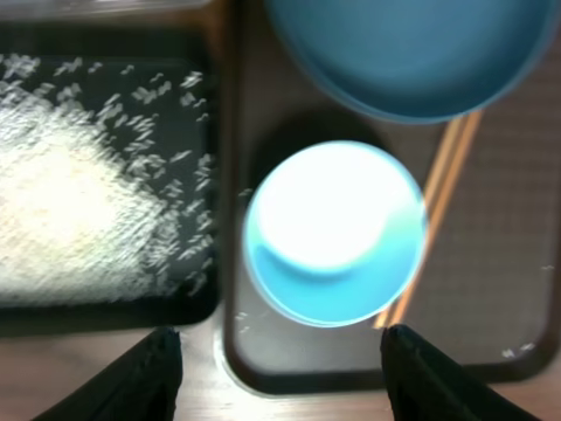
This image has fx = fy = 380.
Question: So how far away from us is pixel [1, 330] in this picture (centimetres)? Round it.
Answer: 24 centimetres

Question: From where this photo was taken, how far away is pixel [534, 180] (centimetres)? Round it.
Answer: 32 centimetres

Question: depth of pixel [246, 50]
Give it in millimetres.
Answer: 268 millimetres

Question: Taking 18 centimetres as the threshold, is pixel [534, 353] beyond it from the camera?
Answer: Yes

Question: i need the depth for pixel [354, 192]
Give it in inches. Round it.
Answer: 11 inches

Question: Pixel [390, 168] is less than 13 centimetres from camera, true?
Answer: No

